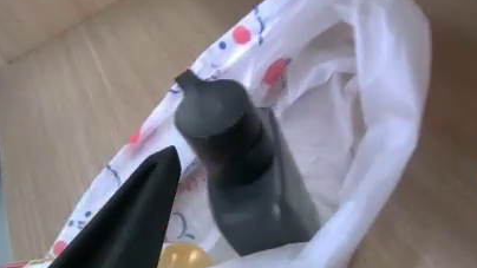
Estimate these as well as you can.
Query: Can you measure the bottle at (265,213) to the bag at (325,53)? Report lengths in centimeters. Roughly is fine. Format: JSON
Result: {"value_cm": 18}
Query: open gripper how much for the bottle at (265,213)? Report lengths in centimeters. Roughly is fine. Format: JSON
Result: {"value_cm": 4}
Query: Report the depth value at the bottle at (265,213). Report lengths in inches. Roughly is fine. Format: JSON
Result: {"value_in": 7}
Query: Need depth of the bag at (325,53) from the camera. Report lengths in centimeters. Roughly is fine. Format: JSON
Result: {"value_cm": 31}
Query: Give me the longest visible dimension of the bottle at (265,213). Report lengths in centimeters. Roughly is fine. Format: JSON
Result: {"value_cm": 8}
